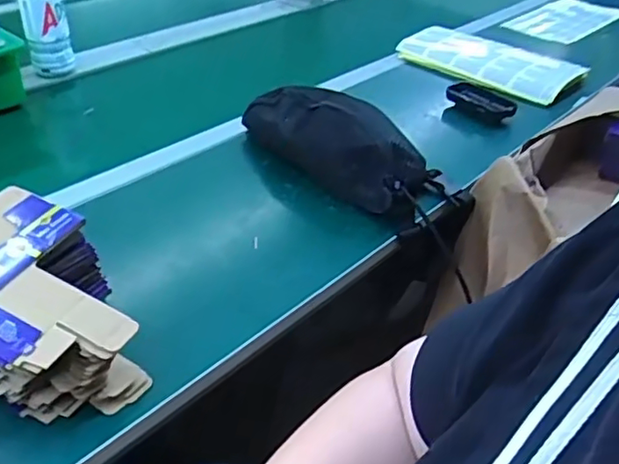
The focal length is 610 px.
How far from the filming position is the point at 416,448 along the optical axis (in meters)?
0.385

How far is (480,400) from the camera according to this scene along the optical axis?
300 millimetres

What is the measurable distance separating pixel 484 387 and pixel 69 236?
390 millimetres

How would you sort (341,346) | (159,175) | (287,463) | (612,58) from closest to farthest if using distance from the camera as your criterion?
1. (287,463)
2. (159,175)
3. (341,346)
4. (612,58)

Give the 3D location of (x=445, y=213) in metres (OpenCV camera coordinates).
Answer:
(0.166, -0.022, 0.748)

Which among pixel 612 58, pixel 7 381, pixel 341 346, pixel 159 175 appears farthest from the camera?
pixel 612 58

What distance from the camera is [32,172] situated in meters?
0.982

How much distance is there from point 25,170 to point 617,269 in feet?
3.027

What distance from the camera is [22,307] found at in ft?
1.553

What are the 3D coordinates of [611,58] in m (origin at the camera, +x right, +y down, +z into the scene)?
(0.562, -0.324, 1.144)

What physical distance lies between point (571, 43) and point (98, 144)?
929mm

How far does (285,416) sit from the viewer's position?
3.261 ft

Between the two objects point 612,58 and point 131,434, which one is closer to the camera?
point 131,434

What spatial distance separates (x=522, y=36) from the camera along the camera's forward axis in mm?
1283

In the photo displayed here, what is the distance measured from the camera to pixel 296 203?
2.477ft

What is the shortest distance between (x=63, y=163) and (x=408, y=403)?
32.11 inches

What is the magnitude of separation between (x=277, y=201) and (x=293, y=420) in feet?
1.330

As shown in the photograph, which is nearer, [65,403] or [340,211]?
[65,403]

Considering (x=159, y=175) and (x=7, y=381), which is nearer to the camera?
(x=7, y=381)

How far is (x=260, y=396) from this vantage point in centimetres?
97.8

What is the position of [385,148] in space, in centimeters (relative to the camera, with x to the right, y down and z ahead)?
(8.7, -9.7, 71.1)

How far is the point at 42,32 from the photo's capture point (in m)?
0.955
